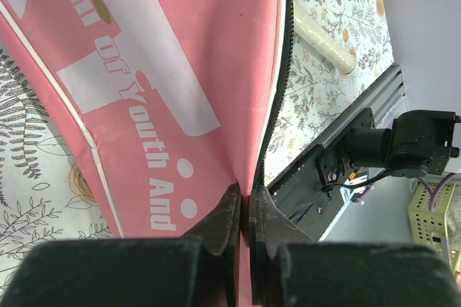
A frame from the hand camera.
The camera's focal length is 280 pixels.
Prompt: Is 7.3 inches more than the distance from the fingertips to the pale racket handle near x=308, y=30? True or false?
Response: False.

